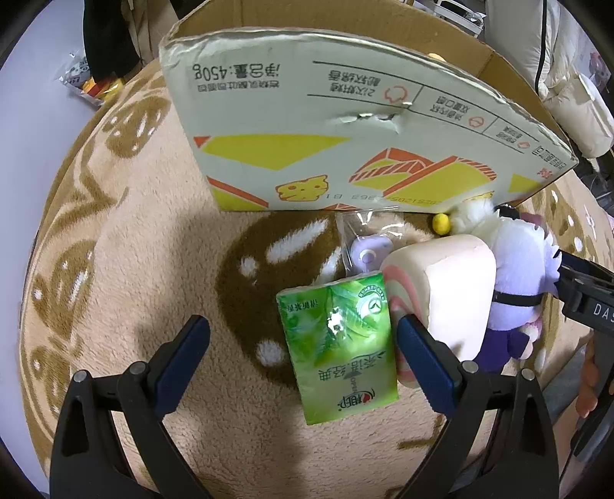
camera to pixel column 410, row 116 longer than camera to pixel column 290, row 400? nope
Does pixel column 442, row 122 appear closer to the camera than pixel column 303, row 333 in this picture? yep
Along the optical axis, what's the offset from pixel column 346, row 143 to pixel column 281, row 265? It's 5.5 cm farther away.
Estimate the real-world distance between the glossy green plastic tissue pack @ column 340, row 349 and pixel column 303, row 333. Best guess: 1.9 cm.
